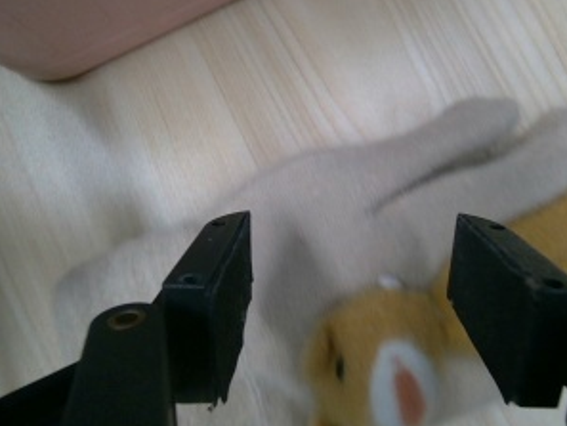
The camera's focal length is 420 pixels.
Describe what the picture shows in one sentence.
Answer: Black gripper jaws are held above a soft greyish fabric item and an orange-brown plush toy on a pale wood-grain surface, with part of a pink object in the top left corner.
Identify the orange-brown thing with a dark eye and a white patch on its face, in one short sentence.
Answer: It is a plush animal toy.
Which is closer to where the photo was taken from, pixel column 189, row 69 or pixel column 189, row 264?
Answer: pixel column 189, row 264
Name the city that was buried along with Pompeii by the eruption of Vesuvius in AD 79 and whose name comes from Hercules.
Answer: Herculaneum
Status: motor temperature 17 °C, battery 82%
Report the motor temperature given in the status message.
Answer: 17 °C
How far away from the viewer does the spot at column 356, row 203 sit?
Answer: 14.6 cm
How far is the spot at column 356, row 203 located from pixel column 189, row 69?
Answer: 8.5 cm
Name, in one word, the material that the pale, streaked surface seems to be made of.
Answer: Wood
